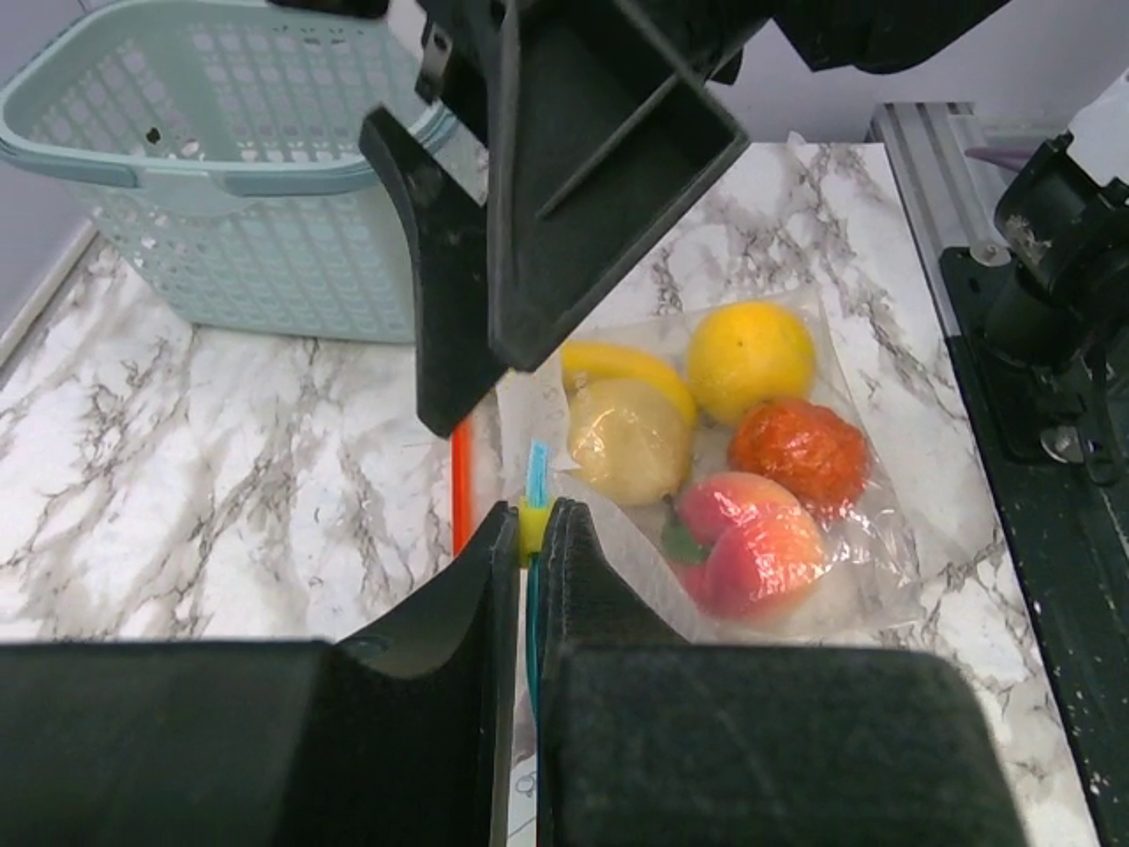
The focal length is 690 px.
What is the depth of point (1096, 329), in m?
0.433
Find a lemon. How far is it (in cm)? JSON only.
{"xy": [750, 357], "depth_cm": 41.2}
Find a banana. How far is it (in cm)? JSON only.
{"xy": [586, 360], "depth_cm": 45.9}
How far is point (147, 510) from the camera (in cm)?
45.2
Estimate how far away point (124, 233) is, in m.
0.454
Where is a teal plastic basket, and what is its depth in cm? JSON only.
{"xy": [198, 122], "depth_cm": 55.7}
